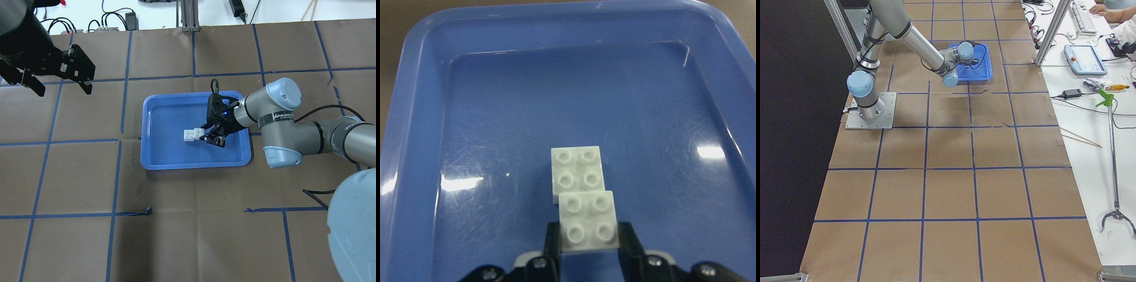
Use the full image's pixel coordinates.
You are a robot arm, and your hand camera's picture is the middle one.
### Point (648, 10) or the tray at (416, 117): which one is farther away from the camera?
Point (648, 10)

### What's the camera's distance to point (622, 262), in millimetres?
About 150 millimetres

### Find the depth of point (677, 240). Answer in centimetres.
About 17.3 centimetres

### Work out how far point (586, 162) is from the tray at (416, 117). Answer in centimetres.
About 11.7 centimetres

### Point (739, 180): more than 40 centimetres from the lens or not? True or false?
False

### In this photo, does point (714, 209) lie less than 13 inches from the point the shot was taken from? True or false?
True

